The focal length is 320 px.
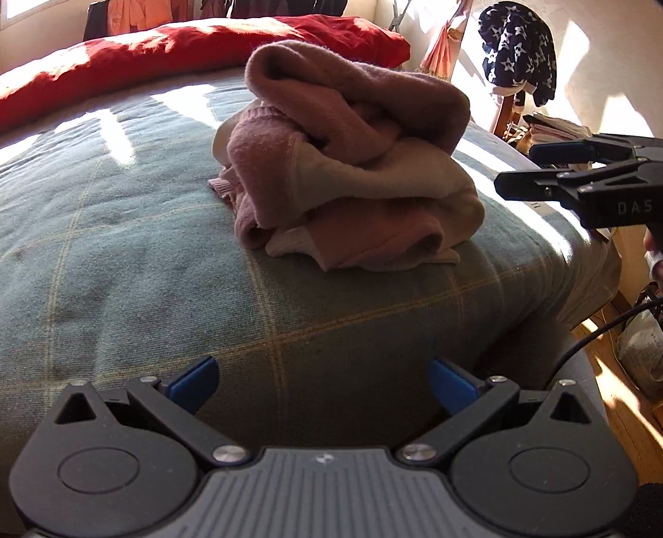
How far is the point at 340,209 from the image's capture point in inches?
8.32

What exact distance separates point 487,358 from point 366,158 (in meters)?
0.23

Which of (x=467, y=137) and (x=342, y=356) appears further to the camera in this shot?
(x=467, y=137)

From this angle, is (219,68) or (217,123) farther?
(219,68)

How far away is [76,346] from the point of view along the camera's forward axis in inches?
6.21

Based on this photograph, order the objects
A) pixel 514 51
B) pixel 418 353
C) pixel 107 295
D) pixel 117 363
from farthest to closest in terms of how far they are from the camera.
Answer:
pixel 514 51, pixel 418 353, pixel 107 295, pixel 117 363

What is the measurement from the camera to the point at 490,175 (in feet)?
1.40

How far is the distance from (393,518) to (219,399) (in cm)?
15.6

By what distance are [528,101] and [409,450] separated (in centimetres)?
151.0

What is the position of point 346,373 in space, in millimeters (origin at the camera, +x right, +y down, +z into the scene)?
(10, 70, 208)

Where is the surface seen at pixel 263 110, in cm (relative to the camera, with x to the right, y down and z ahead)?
(-4.2, -10.1, 18.2)

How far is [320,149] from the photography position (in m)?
0.18

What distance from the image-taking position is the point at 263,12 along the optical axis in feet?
3.92

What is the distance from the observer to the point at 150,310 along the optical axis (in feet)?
0.61

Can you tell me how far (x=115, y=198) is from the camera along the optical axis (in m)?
0.26

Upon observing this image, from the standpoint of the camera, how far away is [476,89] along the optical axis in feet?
5.18

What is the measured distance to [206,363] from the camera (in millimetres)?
126

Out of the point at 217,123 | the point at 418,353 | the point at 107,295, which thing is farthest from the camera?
the point at 217,123

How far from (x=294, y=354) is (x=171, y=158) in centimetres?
27.6

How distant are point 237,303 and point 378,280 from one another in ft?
0.34

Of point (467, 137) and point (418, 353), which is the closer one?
point (418, 353)

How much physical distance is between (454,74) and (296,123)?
6.879 ft

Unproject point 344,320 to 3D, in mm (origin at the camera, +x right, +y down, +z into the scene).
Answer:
(9, 35, 216)
